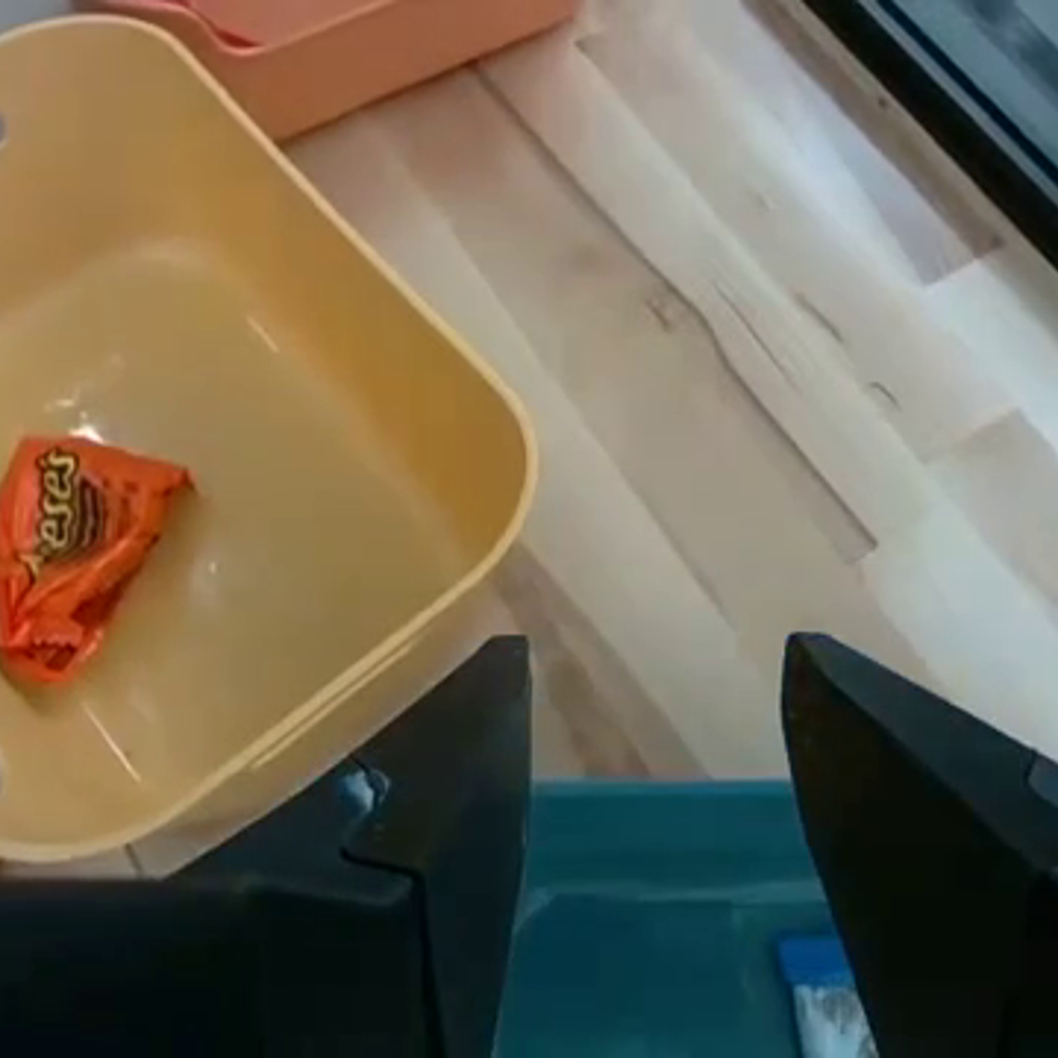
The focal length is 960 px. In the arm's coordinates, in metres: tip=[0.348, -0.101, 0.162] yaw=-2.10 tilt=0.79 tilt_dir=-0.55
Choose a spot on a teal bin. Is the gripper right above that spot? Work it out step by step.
Teal bin: pixel (642, 936)
Going straight down, the gripper lands at: (632, 807)
Gap right in the picture: about 0.007 m
Gap up in the picture: about -0.022 m
Picture right, in the arm's axes = (cos(yaw), sin(yaw)) = (cos(-2.10), sin(-2.10)) = (-0.505, -0.863)
Picture up, in the arm's axes = (-sin(yaw), cos(yaw)) = (0.863, -0.505)
Move = gap right * picture right + gap up * picture up = 0.007 * (-0.505, -0.863) + (-0.022) * (0.863, -0.505) = (-0.023, 0.005) m
Goal = tip + move = (0.348, -0.101) + (-0.023, 0.005) = (0.325, -0.096) m
Length of the move = sqrt((-0.023)^2 + 0.005^2) = 0.024 m
Lined up (within 0.02 m)? 0.024 >= 0.02, so no
